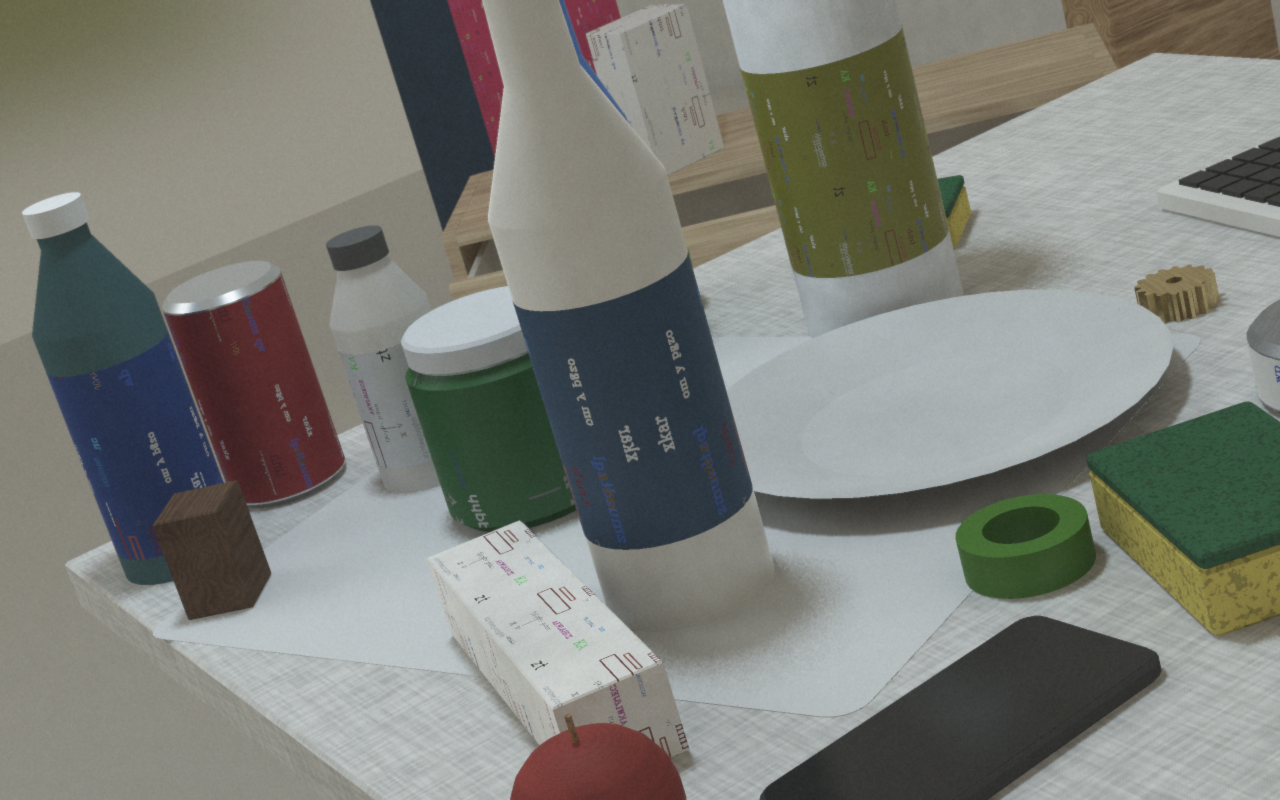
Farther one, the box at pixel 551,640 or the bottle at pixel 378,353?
The bottle
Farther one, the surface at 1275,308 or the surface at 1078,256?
The surface at 1078,256
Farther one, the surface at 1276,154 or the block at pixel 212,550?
The surface at 1276,154
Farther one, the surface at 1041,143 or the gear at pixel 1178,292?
The surface at 1041,143
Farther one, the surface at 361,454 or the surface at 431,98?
The surface at 431,98
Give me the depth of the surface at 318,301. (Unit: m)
5.02 metres
